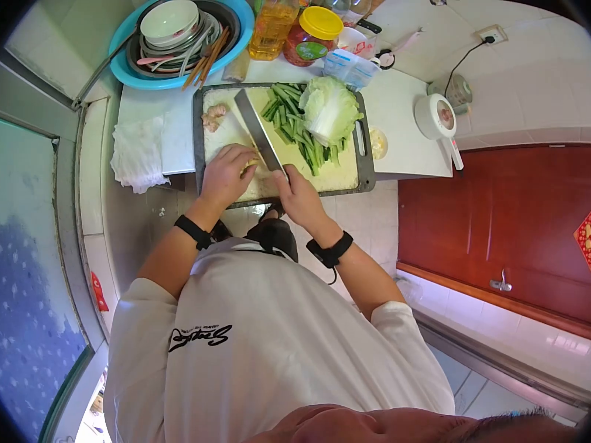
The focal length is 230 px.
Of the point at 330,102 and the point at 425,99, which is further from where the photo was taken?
the point at 425,99

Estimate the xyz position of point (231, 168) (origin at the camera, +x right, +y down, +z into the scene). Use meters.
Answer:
(-0.112, -0.092, 0.377)

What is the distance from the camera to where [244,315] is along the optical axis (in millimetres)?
254

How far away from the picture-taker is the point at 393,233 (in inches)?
60.64

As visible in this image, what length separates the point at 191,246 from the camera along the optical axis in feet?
1.160

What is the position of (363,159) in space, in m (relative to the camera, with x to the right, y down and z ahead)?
(0.168, -0.155, 0.531)

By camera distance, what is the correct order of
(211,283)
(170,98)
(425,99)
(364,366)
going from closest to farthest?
(364,366) < (211,283) < (170,98) < (425,99)

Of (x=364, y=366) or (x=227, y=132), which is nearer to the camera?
(x=364, y=366)

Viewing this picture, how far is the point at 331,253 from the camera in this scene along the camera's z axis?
0.400 m

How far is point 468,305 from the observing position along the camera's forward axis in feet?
3.182

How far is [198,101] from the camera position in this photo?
15.70 inches

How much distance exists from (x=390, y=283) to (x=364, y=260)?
67mm

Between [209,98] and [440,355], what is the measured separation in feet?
4.936

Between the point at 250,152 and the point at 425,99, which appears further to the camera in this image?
the point at 425,99

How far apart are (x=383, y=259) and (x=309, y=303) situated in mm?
1418

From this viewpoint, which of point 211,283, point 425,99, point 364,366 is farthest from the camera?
point 425,99

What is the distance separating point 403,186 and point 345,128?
4.165 feet

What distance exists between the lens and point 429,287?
51.31 inches

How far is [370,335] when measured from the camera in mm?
263

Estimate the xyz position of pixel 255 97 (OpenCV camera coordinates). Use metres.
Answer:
(-0.088, -0.272, 0.437)

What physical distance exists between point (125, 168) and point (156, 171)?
7.4cm

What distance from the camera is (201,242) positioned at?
0.368 metres

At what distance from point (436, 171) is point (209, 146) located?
0.869 m
